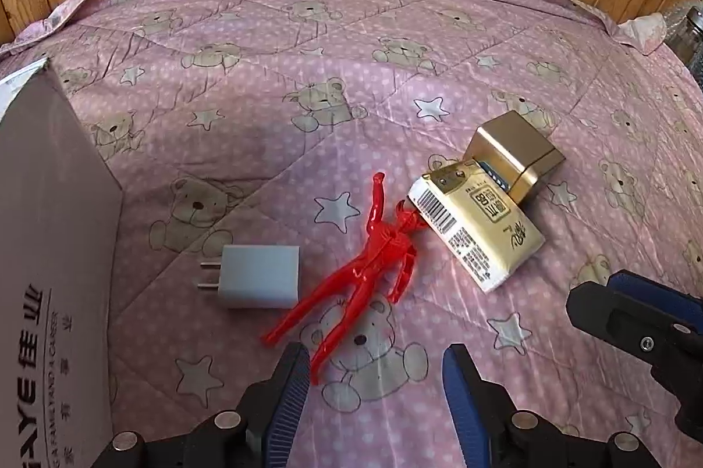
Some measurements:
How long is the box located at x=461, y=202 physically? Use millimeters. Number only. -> 72
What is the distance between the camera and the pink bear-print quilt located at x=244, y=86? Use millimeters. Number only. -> 255
